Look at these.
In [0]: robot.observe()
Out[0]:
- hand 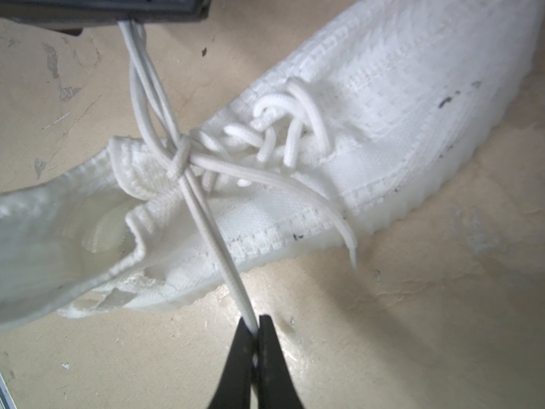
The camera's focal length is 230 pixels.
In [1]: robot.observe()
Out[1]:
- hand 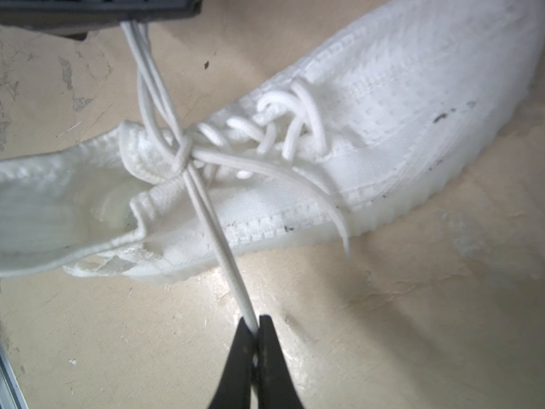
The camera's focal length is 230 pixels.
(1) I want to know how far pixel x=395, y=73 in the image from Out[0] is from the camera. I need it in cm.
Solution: I'd estimate 9.5 cm.
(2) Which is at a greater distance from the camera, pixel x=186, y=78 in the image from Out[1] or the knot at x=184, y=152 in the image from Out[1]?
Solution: Pixel x=186, y=78 in the image from Out[1] lies farther out.
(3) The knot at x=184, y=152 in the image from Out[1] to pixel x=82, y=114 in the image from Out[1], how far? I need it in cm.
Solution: Looks like 20.0 cm.
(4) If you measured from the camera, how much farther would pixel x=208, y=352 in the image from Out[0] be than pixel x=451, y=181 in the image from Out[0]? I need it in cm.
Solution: I'd say 3.2 cm.
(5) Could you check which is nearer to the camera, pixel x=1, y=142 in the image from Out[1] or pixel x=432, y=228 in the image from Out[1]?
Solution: Pixel x=432, y=228 in the image from Out[1], by the look of it.
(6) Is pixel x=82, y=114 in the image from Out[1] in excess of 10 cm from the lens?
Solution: yes
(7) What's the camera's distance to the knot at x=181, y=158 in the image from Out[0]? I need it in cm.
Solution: Approximately 8.0 cm.
